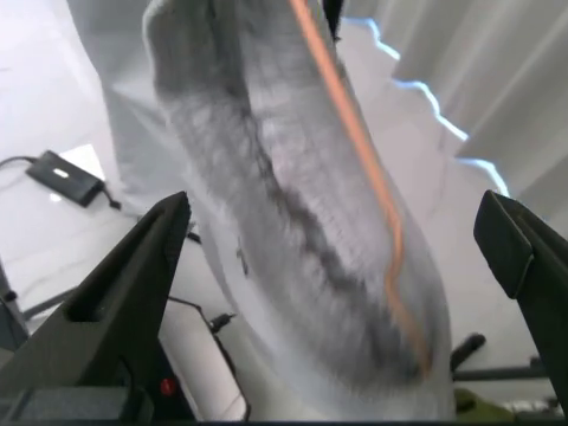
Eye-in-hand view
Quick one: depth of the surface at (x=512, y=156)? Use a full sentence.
The picture puts the surface at (x=512, y=156) at a depth of 1.23 metres.

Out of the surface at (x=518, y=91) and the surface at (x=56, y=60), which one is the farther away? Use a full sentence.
Between the surface at (x=518, y=91) and the surface at (x=56, y=60), the greater distance from the camera belongs to the surface at (x=56, y=60).

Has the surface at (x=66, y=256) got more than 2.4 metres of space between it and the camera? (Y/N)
N

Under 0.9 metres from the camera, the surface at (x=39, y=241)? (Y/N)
N

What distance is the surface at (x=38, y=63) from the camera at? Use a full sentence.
Measured from the camera, the surface at (x=38, y=63) is 1.41 metres away.

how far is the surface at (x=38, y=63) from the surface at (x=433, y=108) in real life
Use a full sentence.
Measured point to point, the surface at (x=433, y=108) and the surface at (x=38, y=63) are 1.47 metres apart.

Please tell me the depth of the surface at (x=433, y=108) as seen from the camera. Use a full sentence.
The z-distance from the camera to the surface at (x=433, y=108) is 1.45 metres.

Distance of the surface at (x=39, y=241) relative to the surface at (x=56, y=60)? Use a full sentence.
A string stretched from the surface at (x=56, y=60) to the surface at (x=39, y=241) would measure 0.71 metres.

